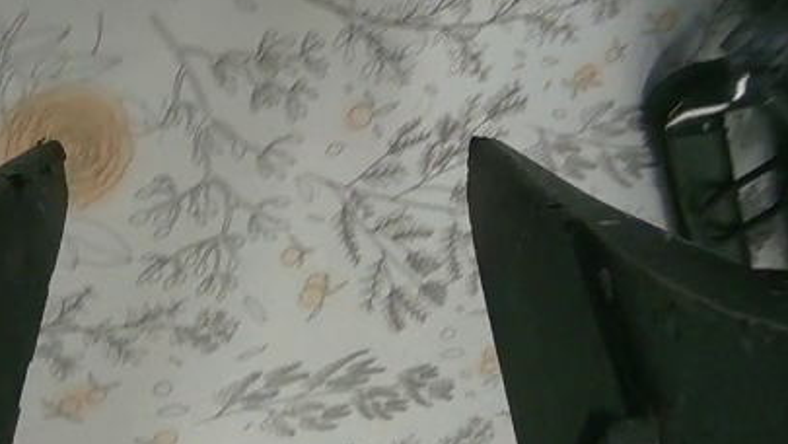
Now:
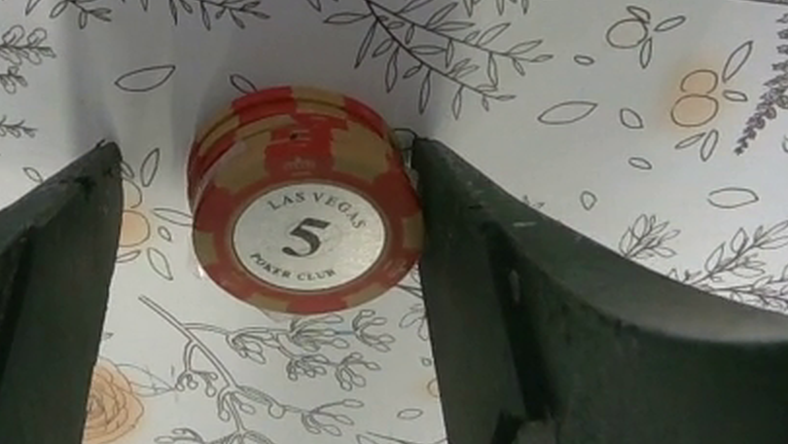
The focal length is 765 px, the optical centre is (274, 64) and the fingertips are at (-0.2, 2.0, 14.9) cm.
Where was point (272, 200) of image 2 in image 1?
out of view
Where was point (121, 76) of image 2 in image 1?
out of view
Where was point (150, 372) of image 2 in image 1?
[145, 107]
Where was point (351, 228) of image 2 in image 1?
out of view
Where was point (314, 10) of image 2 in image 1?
out of view
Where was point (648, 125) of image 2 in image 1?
out of view
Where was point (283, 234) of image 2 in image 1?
out of view
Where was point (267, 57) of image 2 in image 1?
out of view
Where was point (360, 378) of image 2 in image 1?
[303, 108]
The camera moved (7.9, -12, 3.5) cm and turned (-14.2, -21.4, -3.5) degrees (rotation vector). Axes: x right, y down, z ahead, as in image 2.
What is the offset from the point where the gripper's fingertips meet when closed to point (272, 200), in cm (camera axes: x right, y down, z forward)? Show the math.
In image 1: out of view, so can't triangulate
Depth ≈ 12.6 cm
Right of the camera = (x - centre x) × depth / focal length = (272 - 274) × 12.6 / 765 = 0.0 cm
Down from the camera = (y - centre y) × depth / focal length = (200 - 64) × 12.6 / 765 = 2.2 cm
Offset = (right, down, depth) - fingertips = (0.0, 2.2, 12.6) - (-0.2, 2.0, 14.9) = (0.2, 0.2, -2.3) cm
Between the fingers? maybe
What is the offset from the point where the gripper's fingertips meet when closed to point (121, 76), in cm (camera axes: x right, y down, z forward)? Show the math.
In image 1: out of view, so can't triangulate
Depth ≈ 14.0 cm
Right of the camera = (x - centre x) × depth / focal length = (121 - 274) × 14.0 / 765 = -2.8 cm
Down from the camera = (y - centre y) × depth / focal length = (76 - 64) × 14.0 / 765 = 0.2 cm
Offset = (right, down, depth) - fingertips = (-2.8, 0.2, 14.0) - (-0.2, 2.0, 14.9) = (-2.6, -1.8, -0.9) cm
Between the fingers? no
